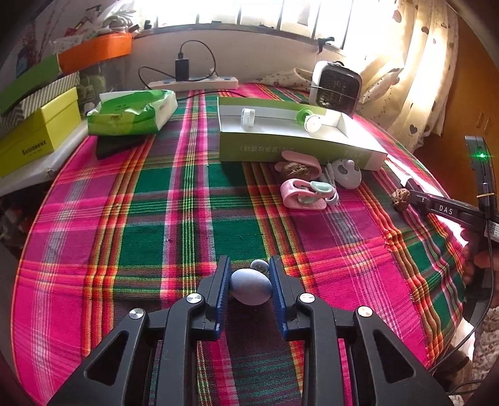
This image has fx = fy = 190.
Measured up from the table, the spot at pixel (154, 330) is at 4.3 centimeters.
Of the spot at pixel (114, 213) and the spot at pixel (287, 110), the spot at pixel (287, 110) is higher.
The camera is 12.2 centimeters above the table.
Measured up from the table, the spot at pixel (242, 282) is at 2.1 centimeters.
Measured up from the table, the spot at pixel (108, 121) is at 3.8 centimeters.
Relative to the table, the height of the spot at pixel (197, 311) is 4.1 centimeters.
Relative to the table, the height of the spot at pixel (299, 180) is 2.1 centimeters.
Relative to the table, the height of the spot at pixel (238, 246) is 0.0 centimeters.
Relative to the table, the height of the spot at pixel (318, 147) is 2.8 centimeters.
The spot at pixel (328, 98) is 4.4 centimeters above the table.
